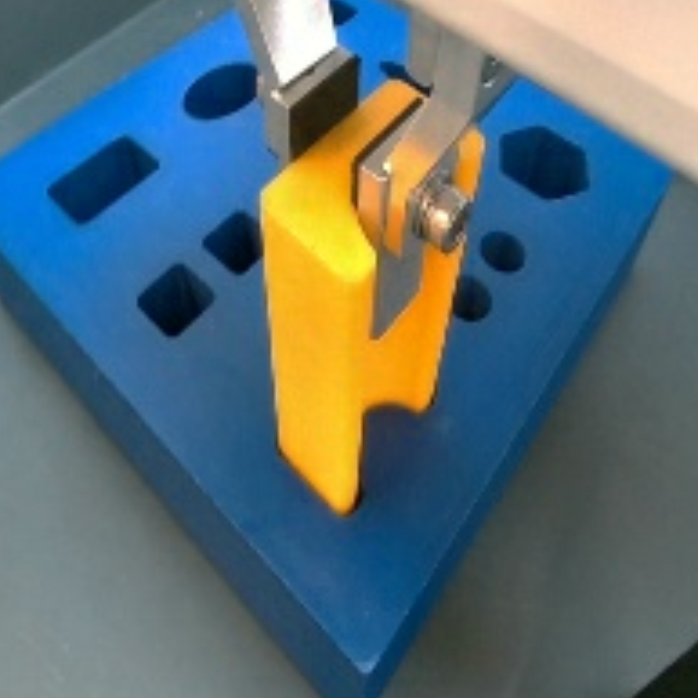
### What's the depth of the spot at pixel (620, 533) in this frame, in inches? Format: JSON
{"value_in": 9.0}

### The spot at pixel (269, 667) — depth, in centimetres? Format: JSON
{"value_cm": 19.3}

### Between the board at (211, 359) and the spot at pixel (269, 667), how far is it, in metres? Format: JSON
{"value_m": 0.084}

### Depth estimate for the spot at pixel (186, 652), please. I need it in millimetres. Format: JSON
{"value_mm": 194}

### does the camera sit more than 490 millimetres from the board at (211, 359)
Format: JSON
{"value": false}

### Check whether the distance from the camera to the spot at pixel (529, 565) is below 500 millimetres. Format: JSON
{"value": true}

